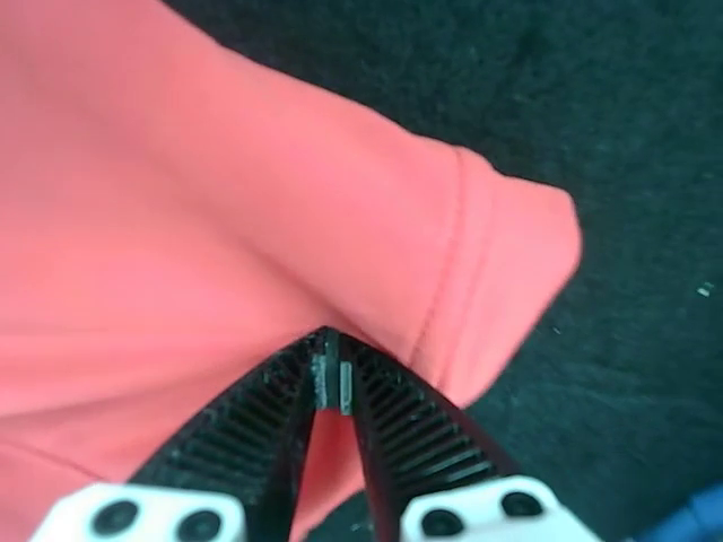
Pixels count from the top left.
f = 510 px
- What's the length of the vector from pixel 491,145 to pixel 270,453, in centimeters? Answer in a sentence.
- The real-world distance between pixel 491,145 and pixel 270,453 is approximately 8.2 cm.
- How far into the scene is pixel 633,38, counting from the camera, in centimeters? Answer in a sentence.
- Looking through the camera, pixel 633,38 is about 11.0 cm away.
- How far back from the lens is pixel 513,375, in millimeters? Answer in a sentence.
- Seen from the camera, pixel 513,375 lies at a depth of 143 mm.
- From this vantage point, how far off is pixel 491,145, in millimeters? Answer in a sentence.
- Measured from the camera, pixel 491,145 is 120 mm away.
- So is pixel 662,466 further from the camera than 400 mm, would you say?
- No
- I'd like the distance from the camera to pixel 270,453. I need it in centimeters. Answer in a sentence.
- Pixel 270,453 is at a depth of 9.0 cm.
